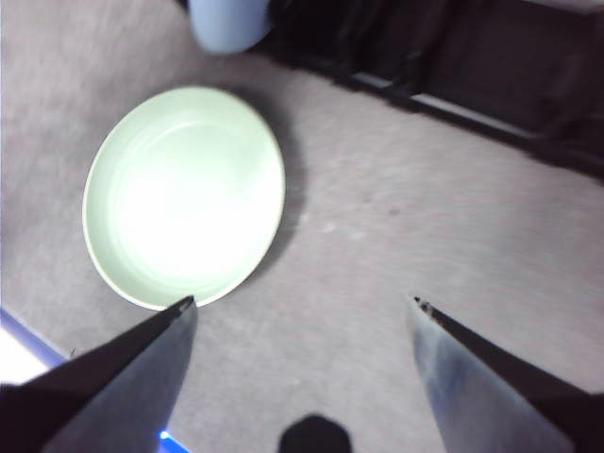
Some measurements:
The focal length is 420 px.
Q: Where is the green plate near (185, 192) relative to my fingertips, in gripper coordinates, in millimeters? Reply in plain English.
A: You'd move 116 millimeters to the left, 44 millimeters down and 268 millimeters forward.
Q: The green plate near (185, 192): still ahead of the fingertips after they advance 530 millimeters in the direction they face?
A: No.
